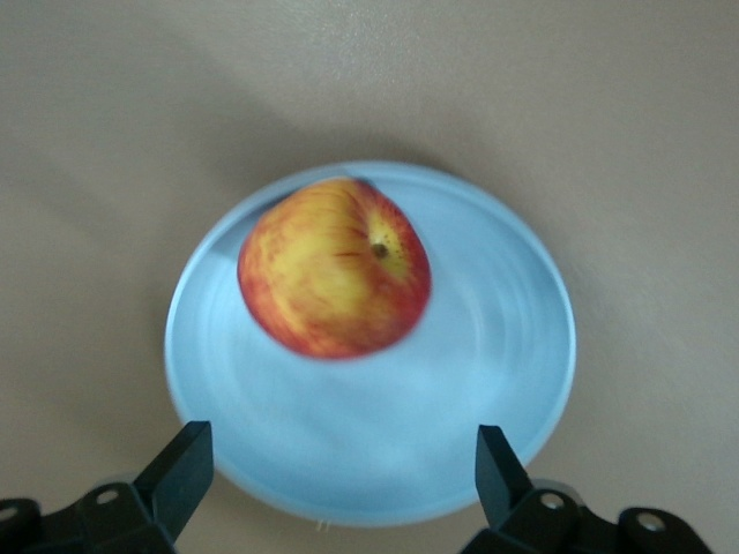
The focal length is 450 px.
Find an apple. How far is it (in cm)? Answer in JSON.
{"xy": [335, 267], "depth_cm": 14.8}
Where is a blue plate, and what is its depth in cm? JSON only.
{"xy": [485, 382], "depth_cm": 25.0}
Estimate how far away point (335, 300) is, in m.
0.150
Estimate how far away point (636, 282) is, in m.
0.237
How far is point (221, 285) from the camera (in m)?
0.214
